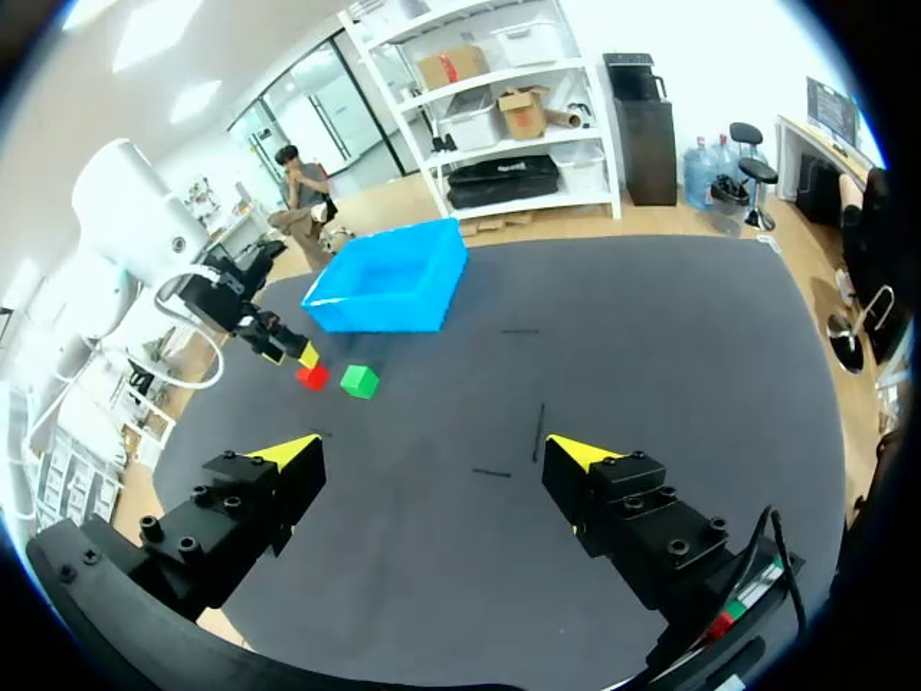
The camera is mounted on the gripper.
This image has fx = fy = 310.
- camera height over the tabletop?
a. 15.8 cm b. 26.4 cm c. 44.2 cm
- b
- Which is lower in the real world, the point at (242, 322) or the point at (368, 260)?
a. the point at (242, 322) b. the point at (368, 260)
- b
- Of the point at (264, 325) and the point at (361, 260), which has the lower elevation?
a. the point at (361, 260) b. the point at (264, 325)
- a
